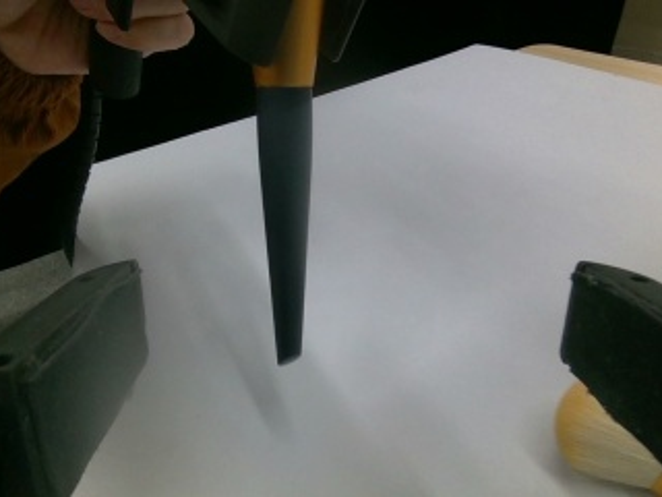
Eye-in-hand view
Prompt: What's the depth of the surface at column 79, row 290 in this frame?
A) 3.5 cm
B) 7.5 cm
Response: B)

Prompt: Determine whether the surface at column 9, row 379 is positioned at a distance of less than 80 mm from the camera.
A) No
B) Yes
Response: B)

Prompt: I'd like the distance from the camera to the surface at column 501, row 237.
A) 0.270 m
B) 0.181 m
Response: A)

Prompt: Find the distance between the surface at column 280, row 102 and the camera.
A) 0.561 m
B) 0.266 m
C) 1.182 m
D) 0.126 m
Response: D)

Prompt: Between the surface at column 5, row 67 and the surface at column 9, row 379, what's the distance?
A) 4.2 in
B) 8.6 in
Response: B)

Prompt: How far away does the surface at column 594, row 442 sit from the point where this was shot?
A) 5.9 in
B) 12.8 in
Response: A)

